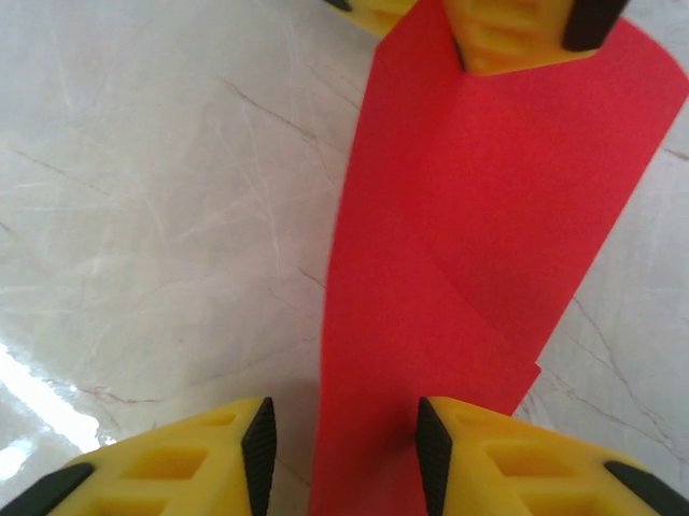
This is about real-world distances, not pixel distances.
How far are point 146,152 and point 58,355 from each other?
0.052 m

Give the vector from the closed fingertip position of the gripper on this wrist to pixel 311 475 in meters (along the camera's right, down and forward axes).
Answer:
(-0.008, 0.017, 0.008)

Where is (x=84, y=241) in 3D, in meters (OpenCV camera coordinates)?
(-0.061, -0.004, 0.100)

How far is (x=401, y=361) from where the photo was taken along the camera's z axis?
10.6 centimetres

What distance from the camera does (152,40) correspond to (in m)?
0.109

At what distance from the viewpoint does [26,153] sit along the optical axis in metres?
0.101

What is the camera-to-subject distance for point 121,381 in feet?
0.319

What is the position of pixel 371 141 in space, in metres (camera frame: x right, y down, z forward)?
(0.009, -0.032, 0.113)

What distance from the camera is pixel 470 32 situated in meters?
0.078

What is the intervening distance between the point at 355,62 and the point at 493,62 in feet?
0.140

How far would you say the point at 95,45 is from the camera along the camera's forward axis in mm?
107

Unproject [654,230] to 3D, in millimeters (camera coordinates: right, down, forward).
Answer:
(94, -9, 125)

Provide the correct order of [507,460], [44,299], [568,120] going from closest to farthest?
[507,460] → [44,299] → [568,120]

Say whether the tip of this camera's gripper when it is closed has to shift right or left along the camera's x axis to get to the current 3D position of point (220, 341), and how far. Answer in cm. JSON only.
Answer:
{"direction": "left", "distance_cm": 3.0}

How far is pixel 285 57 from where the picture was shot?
11.4 centimetres

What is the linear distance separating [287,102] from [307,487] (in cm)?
9.7

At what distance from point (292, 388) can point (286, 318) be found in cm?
1.7

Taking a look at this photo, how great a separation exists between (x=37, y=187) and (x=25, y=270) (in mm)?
20

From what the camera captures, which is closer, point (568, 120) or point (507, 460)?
point (507, 460)

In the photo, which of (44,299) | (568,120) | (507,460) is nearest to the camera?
(507,460)

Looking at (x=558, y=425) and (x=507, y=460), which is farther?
(x=558, y=425)

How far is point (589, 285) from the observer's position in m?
0.119

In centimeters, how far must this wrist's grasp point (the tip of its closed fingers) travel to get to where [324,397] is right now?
1.1

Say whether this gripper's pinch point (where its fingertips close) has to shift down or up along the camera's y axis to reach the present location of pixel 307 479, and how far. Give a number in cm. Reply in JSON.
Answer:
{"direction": "down", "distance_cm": 1.8}

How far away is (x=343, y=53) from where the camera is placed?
4.60 inches

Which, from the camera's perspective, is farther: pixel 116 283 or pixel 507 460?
pixel 116 283

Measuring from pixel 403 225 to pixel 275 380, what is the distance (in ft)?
0.165
